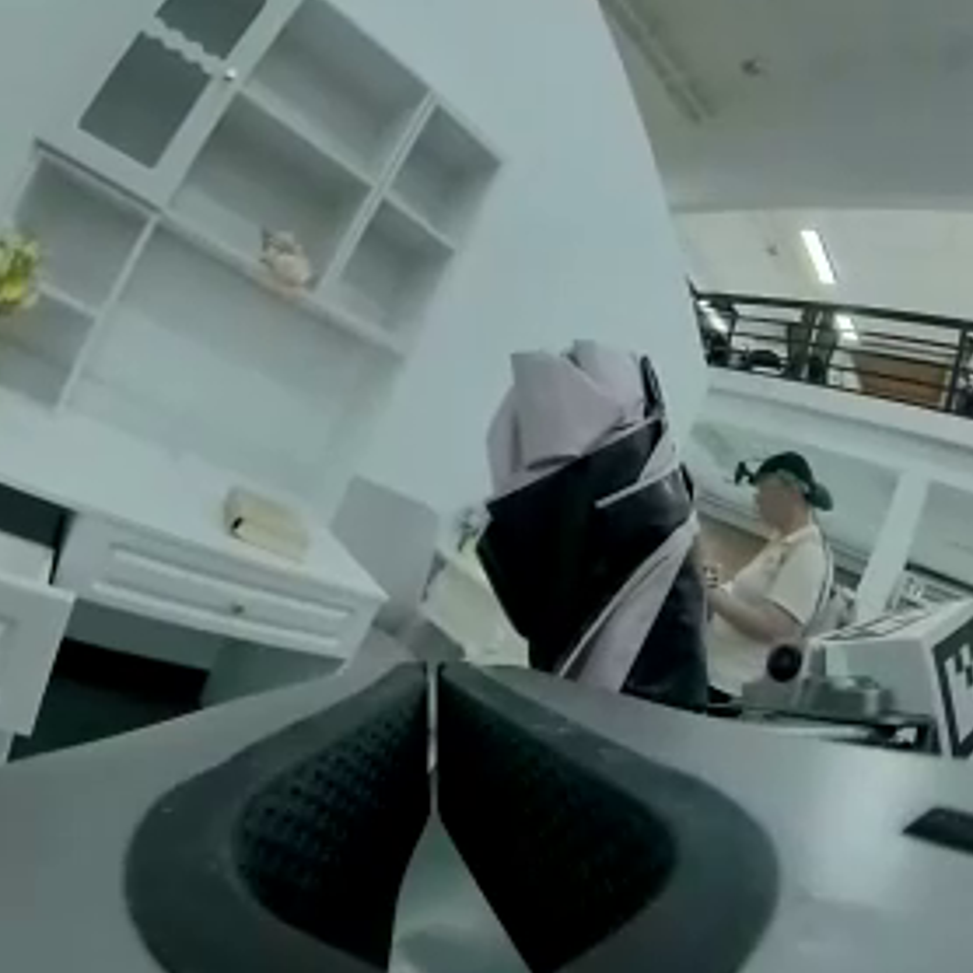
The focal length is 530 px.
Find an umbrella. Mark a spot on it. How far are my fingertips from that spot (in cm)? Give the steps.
Where the fingertips would meet: at (467, 656), depth ≈ 11.0 cm
Umbrella: at (593, 530), depth ≈ 16.5 cm
Ahead = object depth − fingertip depth = 16.5 − 11.0 = 5.5 cm
Right of the fingertips ≈ 4.5 cm
Down from the fingertips ≈ -1.6 cm
Total distance = √(ahead² + right² + down²) = √(5.5² + 4.5² + (-1.6)²) = 7.3 cm
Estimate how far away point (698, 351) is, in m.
2.70
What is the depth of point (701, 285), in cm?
606.2
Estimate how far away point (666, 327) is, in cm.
248.3
